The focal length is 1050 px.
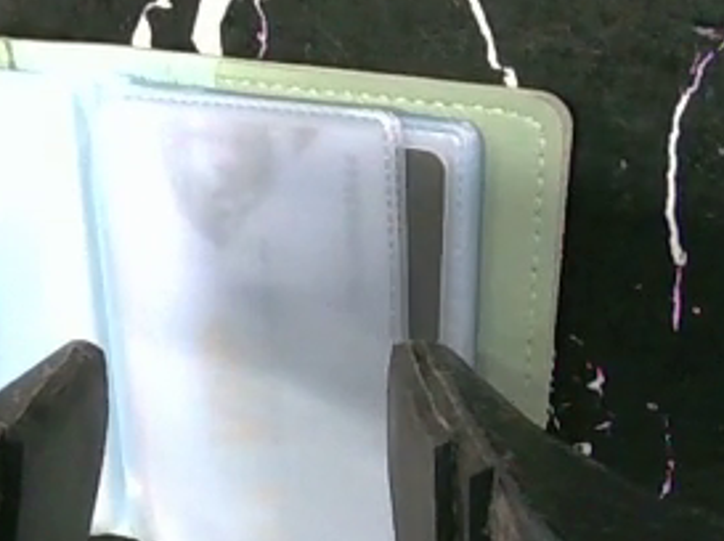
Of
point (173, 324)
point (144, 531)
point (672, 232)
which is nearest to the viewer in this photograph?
point (672, 232)

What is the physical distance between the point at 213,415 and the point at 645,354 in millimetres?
77

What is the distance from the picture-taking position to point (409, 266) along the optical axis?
0.163m

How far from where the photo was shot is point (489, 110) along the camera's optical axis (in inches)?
6.01

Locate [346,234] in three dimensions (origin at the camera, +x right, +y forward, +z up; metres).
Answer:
(-0.003, 0.164, 0.006)

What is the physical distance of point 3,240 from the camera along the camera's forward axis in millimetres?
198

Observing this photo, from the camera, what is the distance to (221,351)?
18.3cm

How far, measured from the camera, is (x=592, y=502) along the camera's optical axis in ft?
0.287

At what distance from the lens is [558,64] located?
14.8cm

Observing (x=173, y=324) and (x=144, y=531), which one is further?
(x=144, y=531)

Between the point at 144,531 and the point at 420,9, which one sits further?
the point at 144,531

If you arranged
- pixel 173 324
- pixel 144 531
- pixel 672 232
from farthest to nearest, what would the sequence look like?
1. pixel 144 531
2. pixel 173 324
3. pixel 672 232

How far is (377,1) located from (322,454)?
7.8cm

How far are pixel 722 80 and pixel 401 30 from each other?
0.151ft

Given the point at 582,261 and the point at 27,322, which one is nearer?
the point at 582,261

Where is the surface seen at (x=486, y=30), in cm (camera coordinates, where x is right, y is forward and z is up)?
(1.8, 15.0, 3.5)

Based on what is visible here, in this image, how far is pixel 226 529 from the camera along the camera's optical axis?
0.200m

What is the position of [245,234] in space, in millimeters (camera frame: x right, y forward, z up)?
(-20, 172, 6)

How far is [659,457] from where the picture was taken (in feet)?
0.535

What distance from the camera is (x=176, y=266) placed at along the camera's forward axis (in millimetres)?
181

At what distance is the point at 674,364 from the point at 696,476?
1.8 centimetres

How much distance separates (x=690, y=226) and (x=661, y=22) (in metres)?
0.029
